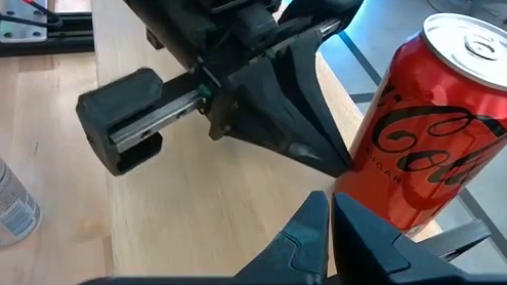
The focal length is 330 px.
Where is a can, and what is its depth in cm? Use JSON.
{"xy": [451, 109], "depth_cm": 13.2}
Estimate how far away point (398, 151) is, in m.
0.155
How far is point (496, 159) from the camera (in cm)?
177.9
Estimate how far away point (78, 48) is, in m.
0.464
